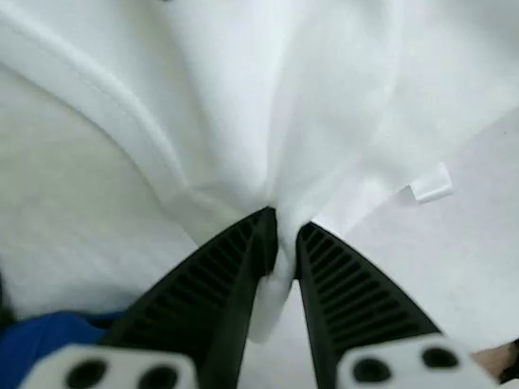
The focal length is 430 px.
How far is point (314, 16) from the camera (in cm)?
13.7
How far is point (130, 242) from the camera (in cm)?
15.7
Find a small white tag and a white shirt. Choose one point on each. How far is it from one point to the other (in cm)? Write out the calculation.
Small white tag: pixel (433, 185), depth ≈ 15.2 cm
White shirt: pixel (313, 77), depth ≈ 14.3 cm
Difference across the image ≈ 5.6 cm
Depth difference = 15.2 − 14.3 = 0.9 cm
Distance = √(difference across the image² + depth difference²) = √(5.6² + 0.9²) = 5.7 cm
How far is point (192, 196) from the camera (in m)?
0.158
